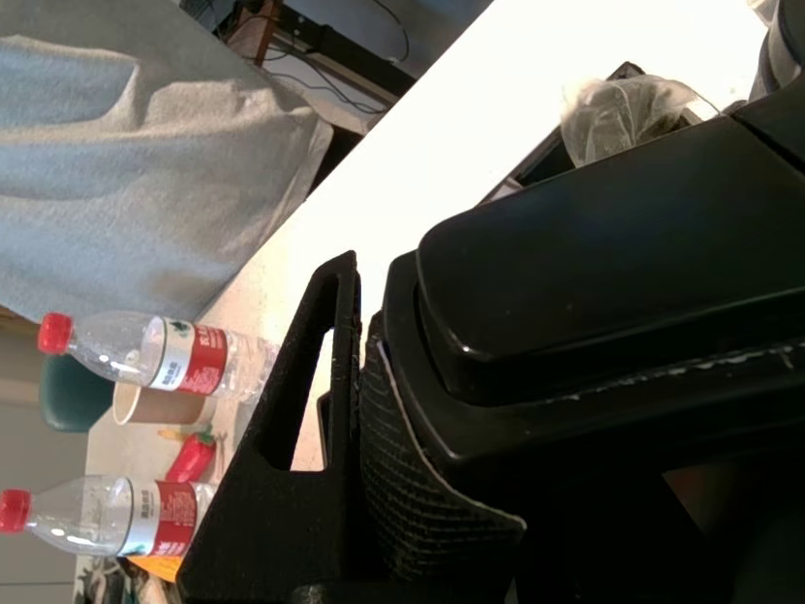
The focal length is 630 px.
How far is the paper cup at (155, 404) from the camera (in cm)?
69.9
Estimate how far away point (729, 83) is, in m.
0.318
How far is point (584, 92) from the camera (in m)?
0.253
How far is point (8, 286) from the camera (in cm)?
73.4
